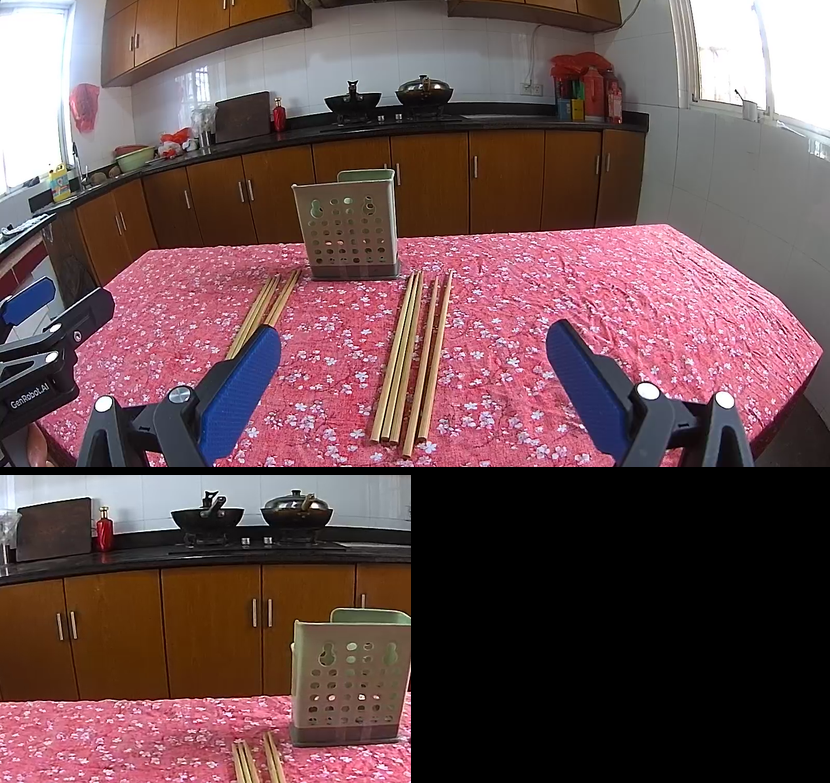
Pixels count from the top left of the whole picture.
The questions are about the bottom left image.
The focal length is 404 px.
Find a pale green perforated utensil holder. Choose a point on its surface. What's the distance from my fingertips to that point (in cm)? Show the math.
Where the fingertips would meet: pixel (241, 781), depth ≈ 13.1 cm
Pale green perforated utensil holder: pixel (352, 684), depth ≈ 42.2 cm
Forward = object depth − fingertip depth = 42.2 − 13.1 = 29.1 cm
Right of the fingertips ≈ 11.9 cm
Down from the fingertips ≈ -2.5 cm
Straight-line distance = √(forward² + right² + down²) = √(29.1² + 11.9² + (-2.5)²) = 31.5 cm
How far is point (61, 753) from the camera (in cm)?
43.3
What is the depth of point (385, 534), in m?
2.03
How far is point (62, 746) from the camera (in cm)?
44.5
